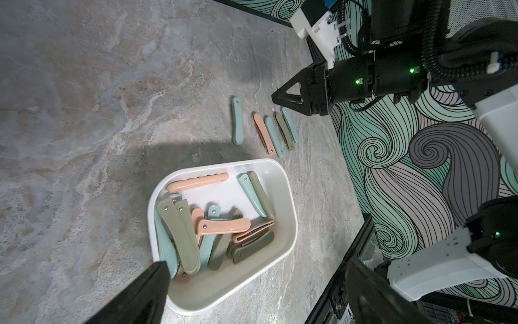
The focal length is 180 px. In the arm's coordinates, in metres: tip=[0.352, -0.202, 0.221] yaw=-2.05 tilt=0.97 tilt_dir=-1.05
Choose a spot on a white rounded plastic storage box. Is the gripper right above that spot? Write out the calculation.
White rounded plastic storage box: at (211, 286)
Spot straight below the gripper: (166, 242)
Error right in the image ~ 0.068 m
Error up in the image ~ -0.060 m
Image right, in the arm's axes = (cos(yaw), sin(yaw)) = (cos(-2.05), sin(-2.05)) = (-0.461, -0.887)
Image up, in the arm's axes = (-sin(yaw), cos(yaw)) = (0.887, -0.461)
Move = error right * image right + error up * image up = 0.068 * (-0.461, -0.887) + (-0.060) * (0.887, -0.461) = (-0.085, -0.033) m
New position = tip + move = (0.352, -0.202) + (-0.085, -0.033) = (0.267, -0.235) m
Distance to move = sqrt((-0.085)**2 + (-0.033)**2) = 0.091 m
Lined up (within 0.02 m)? 0.091 >= 0.02, so no
